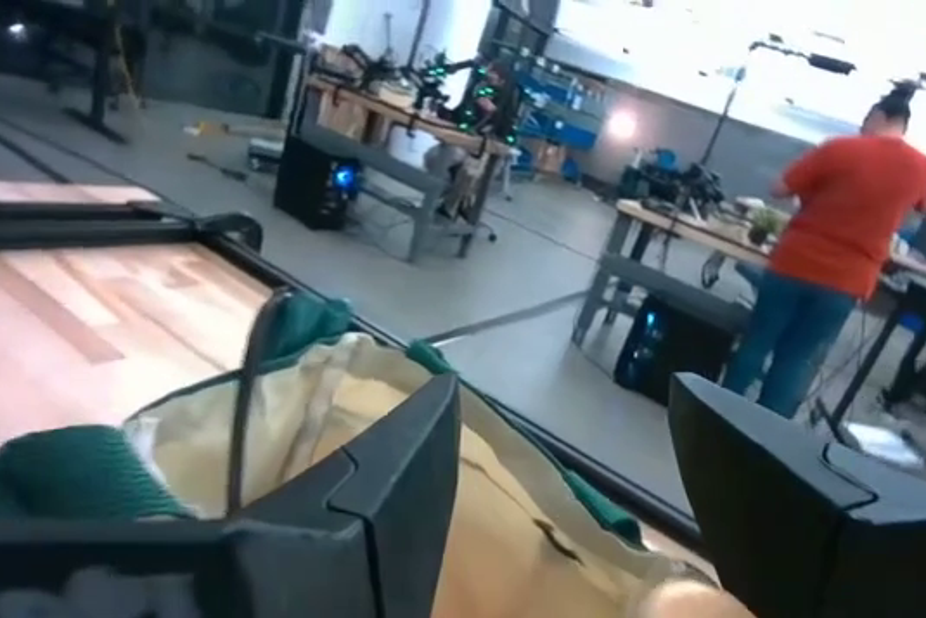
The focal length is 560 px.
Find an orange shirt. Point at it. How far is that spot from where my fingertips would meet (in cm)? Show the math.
Where the fingertips would meet: pixel (577, 404), depth ≈ 10.9 cm
Orange shirt: pixel (862, 179), depth ≈ 221.4 cm
Forward = object depth - fingertip depth = 221.4 - 10.9 = 210.5 cm
Right of the fingertips ≈ 133.8 cm
Down from the fingertips ≈ -53.1 cm
Distance = √(forward² + right² + down²) = √(210.5² + 133.8² + (-53.1)²) = 255.0 cm
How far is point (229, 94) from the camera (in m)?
4.700
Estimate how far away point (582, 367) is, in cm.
299.5
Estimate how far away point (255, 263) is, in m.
0.625
